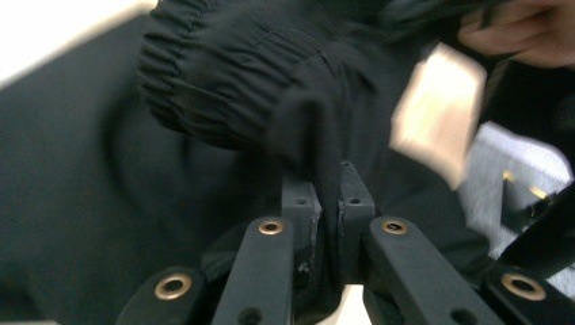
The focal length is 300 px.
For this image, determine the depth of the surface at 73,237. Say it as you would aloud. Eighteen centimetres
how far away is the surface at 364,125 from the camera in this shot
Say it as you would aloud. Sixteen centimetres
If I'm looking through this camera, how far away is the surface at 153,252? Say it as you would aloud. Eighteen centimetres
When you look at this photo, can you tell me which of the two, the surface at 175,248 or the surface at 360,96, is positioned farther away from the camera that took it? The surface at 175,248
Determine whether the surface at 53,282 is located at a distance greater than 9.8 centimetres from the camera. Yes
